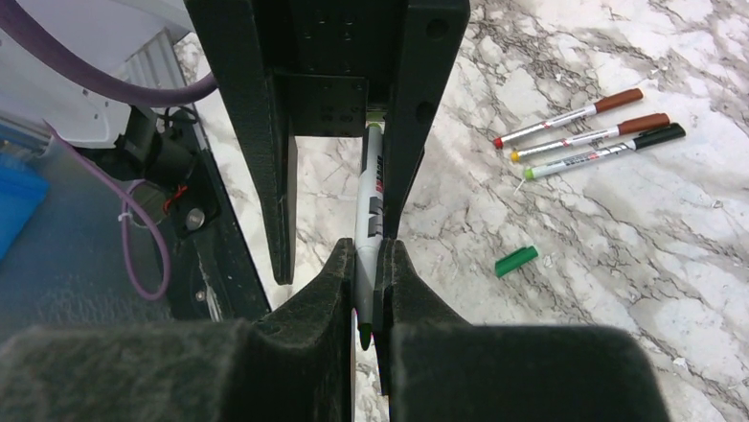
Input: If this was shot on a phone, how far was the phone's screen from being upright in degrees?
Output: 62°.
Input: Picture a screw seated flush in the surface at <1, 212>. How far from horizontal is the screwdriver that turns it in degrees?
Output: 1°.
